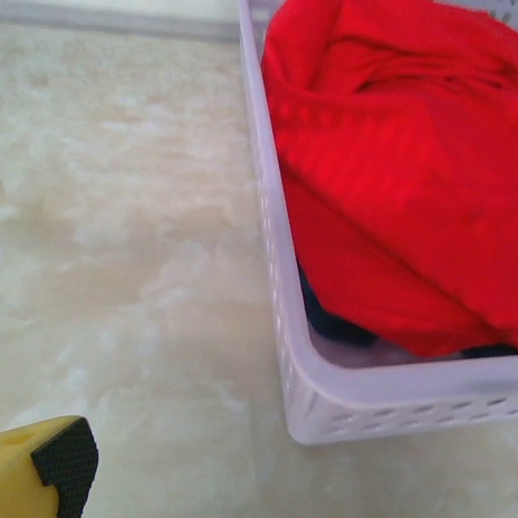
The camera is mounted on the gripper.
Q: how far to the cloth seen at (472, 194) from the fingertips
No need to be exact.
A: The gap is 6 inches.
